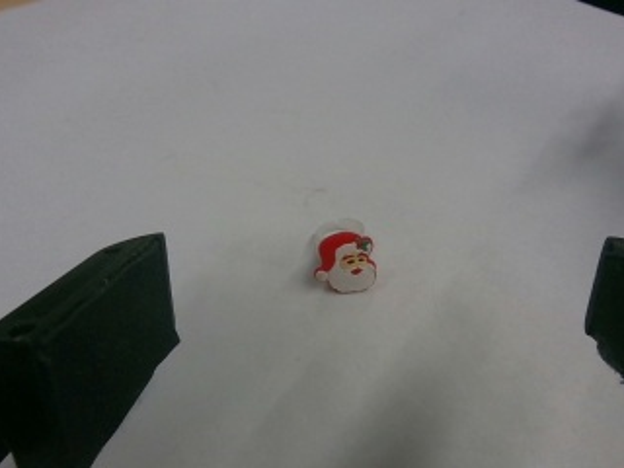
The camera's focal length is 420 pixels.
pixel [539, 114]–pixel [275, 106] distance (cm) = 16
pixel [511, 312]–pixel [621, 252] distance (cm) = 9
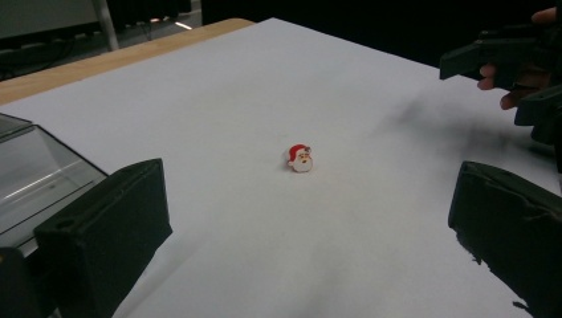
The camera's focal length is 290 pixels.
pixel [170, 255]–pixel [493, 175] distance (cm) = 18
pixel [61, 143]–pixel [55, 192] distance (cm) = 5
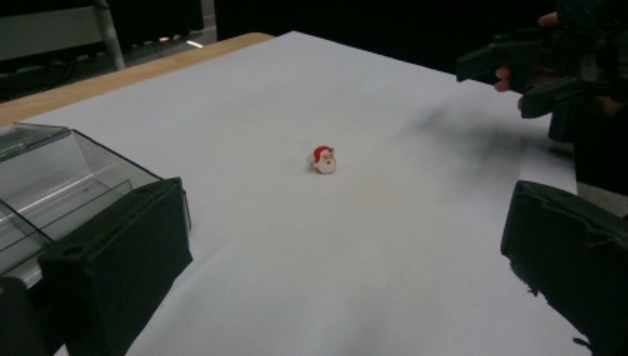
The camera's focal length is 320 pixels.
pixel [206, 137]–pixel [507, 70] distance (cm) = 33
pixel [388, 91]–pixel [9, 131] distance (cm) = 43
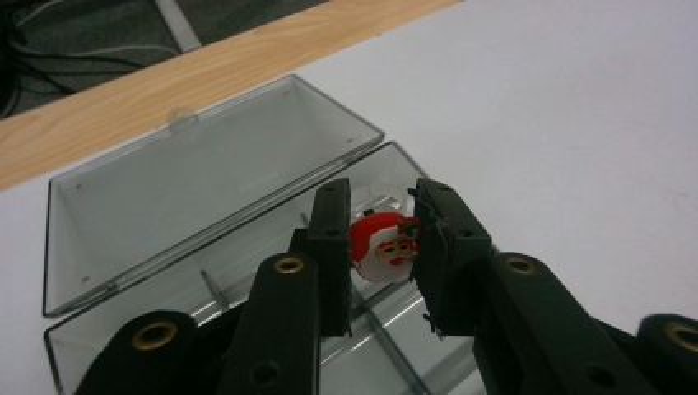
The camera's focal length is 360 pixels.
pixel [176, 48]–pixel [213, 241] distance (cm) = 127
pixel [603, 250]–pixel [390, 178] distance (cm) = 14
